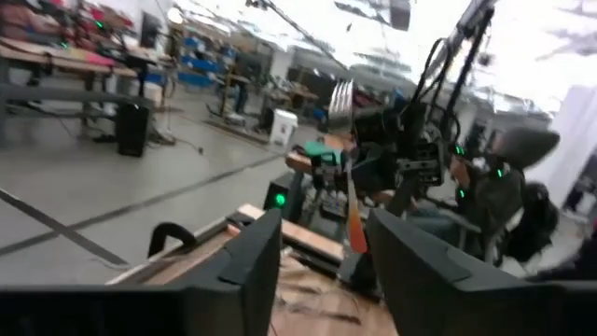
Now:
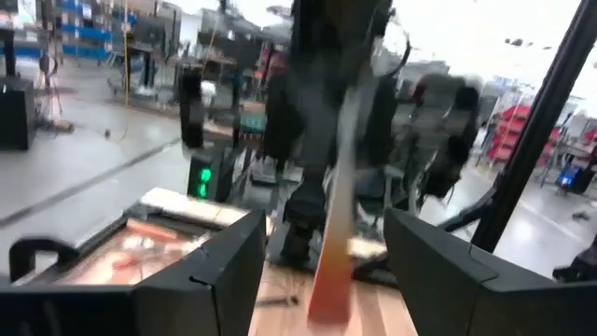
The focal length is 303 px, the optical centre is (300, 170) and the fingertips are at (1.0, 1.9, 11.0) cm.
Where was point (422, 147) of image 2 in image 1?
[497, 202]
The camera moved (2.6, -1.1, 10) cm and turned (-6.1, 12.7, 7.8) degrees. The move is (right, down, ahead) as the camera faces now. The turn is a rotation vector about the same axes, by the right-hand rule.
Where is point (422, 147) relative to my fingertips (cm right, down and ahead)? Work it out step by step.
In image 1: (497, 202)
Lens distortion: small, but the point shifts too little to triangulate reliably
Depth by eye: about 21.0 cm
Right of the camera = (x - centre x) * depth / focal length = (422 - 300) * 21.0 / 303 = 8.5 cm
Down from the camera = (y - centre y) * depth / focal length = (147 - 170) * 21.0 / 303 = -1.6 cm
From the fingertips = (right, down, depth) - fingertips = (8.5, -1.6, 21.0) - (1.0, 1.9, 11.0) = (7.5, -3.5, 10.0) cm
Between the fingers? no
